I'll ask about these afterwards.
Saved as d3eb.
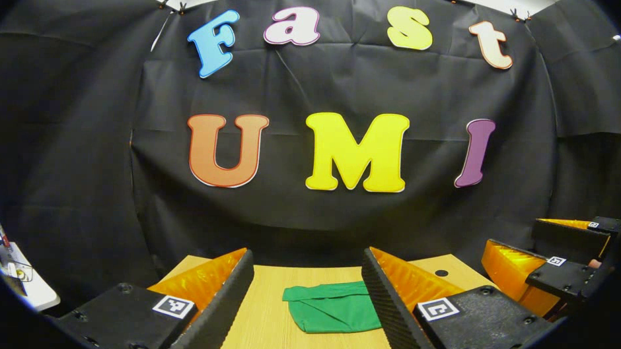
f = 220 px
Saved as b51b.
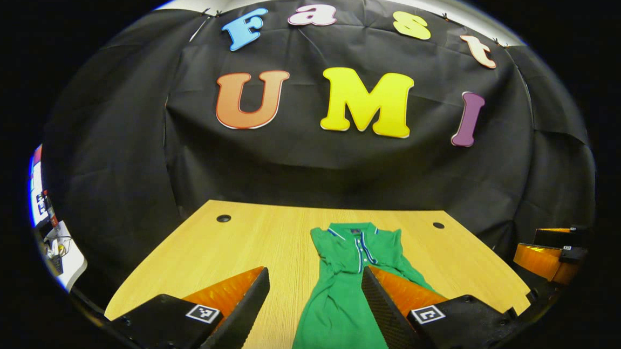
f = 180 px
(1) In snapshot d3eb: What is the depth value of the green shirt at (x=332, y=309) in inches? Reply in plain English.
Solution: The depth is 18.5 in.
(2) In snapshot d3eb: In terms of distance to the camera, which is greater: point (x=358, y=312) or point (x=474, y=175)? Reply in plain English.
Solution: Looks like point (x=474, y=175).
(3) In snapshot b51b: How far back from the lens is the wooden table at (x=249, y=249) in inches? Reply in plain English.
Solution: Close to 16.2 in.
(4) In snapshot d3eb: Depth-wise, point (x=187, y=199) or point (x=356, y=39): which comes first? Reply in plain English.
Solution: Pretty sure it's point (x=356, y=39).
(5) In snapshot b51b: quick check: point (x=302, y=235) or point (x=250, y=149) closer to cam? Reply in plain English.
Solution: Point (x=302, y=235) is closer.
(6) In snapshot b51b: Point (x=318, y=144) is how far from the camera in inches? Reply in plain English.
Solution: Estimated at 25.0 in.
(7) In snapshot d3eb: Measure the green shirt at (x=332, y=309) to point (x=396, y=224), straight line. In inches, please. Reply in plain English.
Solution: Estimated: 16.2 in.
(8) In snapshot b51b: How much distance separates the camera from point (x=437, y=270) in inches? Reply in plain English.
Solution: I'd say 11.9 in.
